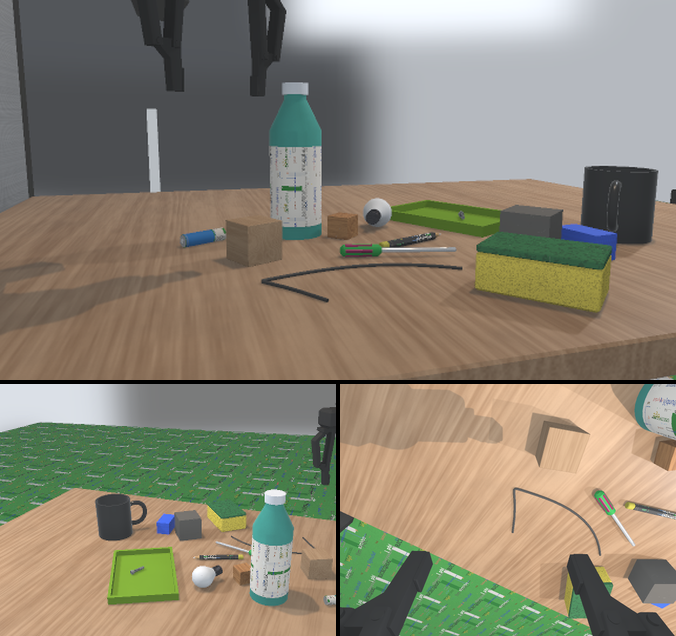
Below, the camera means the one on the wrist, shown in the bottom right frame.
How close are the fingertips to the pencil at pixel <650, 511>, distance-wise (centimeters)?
25.1 cm
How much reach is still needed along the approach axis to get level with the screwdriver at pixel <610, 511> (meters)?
0.141 m
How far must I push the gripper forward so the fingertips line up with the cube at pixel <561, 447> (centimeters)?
11.8 cm
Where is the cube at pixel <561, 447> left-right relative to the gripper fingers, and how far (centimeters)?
5.5 cm to the right
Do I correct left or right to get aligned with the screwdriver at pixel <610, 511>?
right
